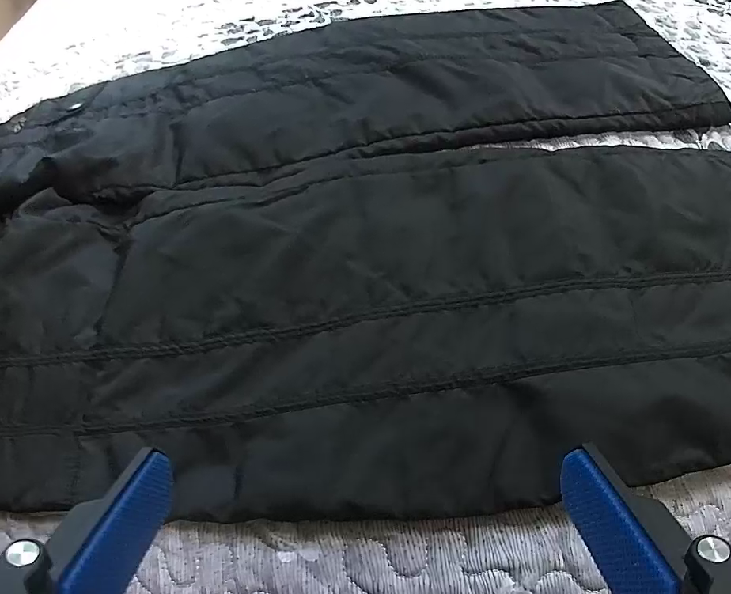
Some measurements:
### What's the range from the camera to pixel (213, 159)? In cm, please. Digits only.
30.6

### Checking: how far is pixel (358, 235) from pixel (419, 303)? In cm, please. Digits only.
5.1

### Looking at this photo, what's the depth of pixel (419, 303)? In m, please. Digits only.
0.217

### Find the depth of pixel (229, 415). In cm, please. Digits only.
20.0

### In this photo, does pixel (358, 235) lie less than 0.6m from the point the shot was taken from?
Yes

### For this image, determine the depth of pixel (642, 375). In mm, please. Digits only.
184

